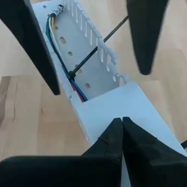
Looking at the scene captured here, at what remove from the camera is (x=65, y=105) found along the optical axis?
6.10 inches

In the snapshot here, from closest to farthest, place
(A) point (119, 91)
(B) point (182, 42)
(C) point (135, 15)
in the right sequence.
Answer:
(C) point (135, 15) < (A) point (119, 91) < (B) point (182, 42)

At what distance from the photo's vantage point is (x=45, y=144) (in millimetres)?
140

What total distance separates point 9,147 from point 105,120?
0.271 ft

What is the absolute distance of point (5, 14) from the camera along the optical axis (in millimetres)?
83

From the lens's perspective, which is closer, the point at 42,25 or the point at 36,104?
the point at 36,104

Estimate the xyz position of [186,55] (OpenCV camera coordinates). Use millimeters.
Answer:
(99, -40, 173)

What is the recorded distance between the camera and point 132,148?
77 mm

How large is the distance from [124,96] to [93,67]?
5.7 cm

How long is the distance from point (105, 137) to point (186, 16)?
0.203m

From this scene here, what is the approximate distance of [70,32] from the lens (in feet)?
0.633

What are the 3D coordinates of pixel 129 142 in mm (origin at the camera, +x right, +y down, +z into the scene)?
(18, 24, 82)

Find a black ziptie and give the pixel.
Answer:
(91, 54)

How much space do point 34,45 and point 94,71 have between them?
0.079 meters

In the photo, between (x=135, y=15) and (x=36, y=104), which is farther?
(x=36, y=104)

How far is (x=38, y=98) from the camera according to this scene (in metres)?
0.154

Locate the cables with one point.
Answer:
[51,23]

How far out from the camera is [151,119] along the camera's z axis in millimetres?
113

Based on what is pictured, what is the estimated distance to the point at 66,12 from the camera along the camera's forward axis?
0.209 metres
